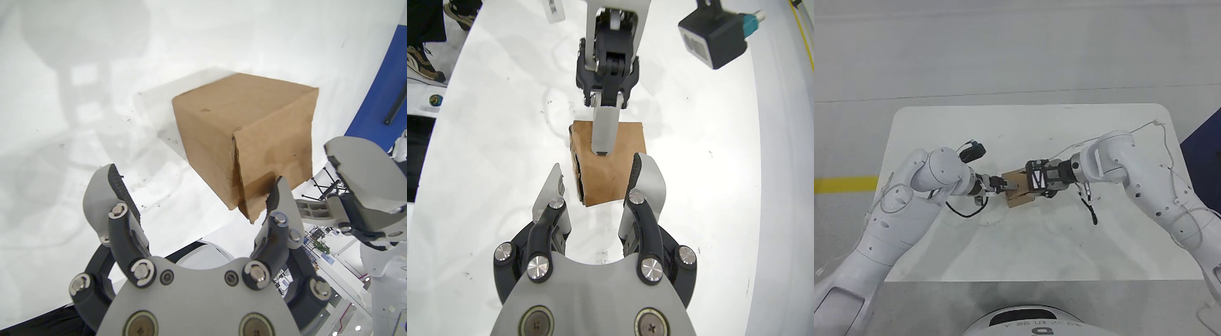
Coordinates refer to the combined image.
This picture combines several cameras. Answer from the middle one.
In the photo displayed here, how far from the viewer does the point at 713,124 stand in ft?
0.95

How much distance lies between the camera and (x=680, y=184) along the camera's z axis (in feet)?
0.86

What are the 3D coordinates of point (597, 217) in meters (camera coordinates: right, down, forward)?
(-0.004, 0.079, 0.233)

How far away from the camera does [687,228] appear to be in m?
0.26

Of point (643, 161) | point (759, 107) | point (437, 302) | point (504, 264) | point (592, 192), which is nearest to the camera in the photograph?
point (504, 264)

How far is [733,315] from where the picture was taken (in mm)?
251

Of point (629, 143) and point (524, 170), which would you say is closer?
point (629, 143)

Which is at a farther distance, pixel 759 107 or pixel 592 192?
pixel 759 107

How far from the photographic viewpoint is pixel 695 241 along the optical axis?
0.26 meters

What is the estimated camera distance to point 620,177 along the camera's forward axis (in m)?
0.15

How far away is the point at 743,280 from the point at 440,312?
19.70 inches

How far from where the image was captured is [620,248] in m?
0.23

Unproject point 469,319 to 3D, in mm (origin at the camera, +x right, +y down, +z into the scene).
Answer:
(-175, 208, 190)

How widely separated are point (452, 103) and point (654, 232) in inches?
12.30

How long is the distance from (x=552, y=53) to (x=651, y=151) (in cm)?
23.9

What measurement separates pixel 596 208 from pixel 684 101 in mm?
262

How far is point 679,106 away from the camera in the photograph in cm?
28.1

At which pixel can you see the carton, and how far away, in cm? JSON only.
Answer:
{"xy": [610, 172], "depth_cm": 15.2}
